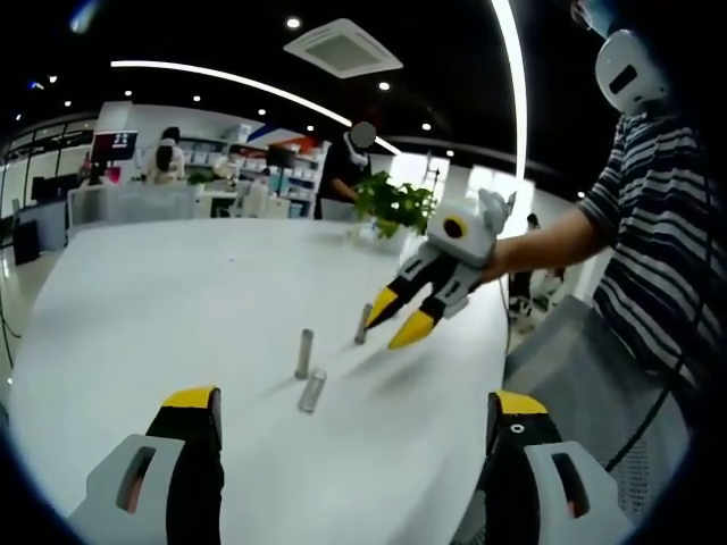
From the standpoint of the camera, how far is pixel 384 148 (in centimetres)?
517.5

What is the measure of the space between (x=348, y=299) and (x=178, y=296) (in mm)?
314

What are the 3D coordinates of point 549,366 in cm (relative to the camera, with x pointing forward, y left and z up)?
(26.4, -28.9, -12.8)

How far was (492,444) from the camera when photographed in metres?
0.07

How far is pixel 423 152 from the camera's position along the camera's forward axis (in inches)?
187.88

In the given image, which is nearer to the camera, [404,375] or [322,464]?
[322,464]

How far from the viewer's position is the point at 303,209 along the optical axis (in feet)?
16.73

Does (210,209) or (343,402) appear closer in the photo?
(343,402)

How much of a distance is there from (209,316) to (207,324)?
2.3cm

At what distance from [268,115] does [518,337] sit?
6008 mm

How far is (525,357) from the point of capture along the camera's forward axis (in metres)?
0.34

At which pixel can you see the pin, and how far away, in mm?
[303, 353], 228 mm

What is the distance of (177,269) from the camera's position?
1.320ft

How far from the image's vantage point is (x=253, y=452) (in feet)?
0.46

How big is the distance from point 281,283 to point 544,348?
1.656 ft

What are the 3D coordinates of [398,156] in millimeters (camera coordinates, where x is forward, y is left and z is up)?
(5093, -929, 2978)

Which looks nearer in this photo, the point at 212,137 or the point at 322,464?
the point at 322,464

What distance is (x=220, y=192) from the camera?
259.4 cm
